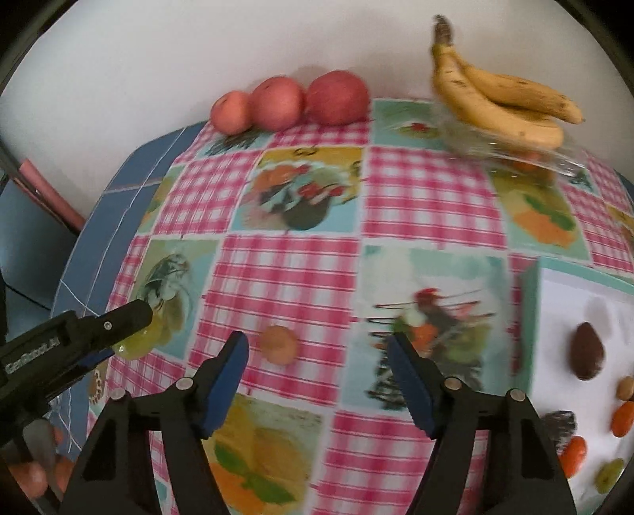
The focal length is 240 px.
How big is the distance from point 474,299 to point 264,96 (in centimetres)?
30.6

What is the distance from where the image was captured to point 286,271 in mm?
186

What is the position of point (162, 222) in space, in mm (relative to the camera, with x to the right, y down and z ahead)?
(-187, -61, 250)

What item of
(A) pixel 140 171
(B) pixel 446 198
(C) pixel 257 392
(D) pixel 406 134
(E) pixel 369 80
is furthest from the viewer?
(A) pixel 140 171

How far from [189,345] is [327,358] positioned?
0.116 meters

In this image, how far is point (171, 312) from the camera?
7.67 inches

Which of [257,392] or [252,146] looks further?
[252,146]

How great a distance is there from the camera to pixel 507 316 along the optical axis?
0.134m

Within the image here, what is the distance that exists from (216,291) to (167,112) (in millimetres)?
435

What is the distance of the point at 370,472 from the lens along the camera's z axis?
0.375 feet

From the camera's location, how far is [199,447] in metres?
0.047

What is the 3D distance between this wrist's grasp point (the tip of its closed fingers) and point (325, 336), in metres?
0.033

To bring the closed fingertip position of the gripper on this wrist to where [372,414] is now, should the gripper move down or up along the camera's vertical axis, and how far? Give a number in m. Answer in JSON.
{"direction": "down", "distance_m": 0.054}

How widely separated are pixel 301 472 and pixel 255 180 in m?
0.262

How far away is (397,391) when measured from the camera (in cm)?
13.5

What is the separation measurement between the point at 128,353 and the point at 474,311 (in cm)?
24.9

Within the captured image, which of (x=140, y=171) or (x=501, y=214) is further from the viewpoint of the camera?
(x=140, y=171)

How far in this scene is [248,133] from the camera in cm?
29.8

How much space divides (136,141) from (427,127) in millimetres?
620

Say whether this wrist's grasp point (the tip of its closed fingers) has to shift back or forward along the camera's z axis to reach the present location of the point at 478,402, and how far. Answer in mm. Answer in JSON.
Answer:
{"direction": "back", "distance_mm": 72}

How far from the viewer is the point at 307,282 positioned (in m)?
0.179

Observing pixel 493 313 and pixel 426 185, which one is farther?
pixel 426 185

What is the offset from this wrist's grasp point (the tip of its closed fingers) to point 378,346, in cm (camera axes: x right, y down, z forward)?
(4.0, 1.2, 2.1)

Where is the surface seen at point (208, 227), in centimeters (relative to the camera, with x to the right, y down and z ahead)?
(-10.8, -4.5, 22.4)

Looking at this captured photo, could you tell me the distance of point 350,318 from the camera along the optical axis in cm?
16.2

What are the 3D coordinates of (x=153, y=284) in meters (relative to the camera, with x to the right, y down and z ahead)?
(-0.170, 0.013, 0.214)

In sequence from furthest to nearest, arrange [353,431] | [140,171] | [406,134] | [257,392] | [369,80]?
[140,171], [369,80], [406,134], [257,392], [353,431]
